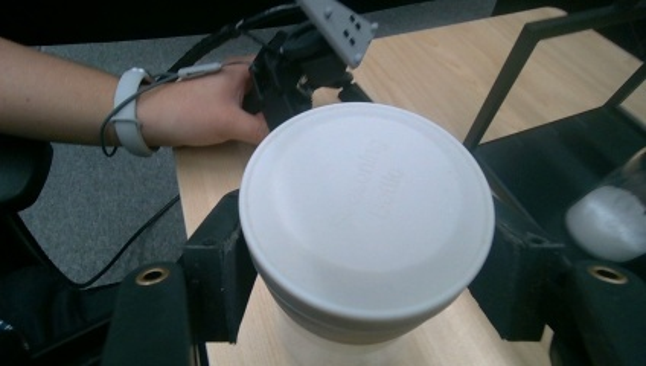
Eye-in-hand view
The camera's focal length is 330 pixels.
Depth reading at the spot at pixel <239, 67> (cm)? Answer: 27.2
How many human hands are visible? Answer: One human hand is visible.
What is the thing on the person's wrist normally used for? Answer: It looks like a watch or fitness band, normally used for telling the time or tracking activity.
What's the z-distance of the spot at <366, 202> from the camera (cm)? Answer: 6.9
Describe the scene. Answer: A black gripper holds a round container with a white top above a light wooden table. Behind it, a person's hand rests by a black device with cables, and a dark-framed object stands on the right. The floor is grey carpet.
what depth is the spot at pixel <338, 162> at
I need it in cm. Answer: 7.4
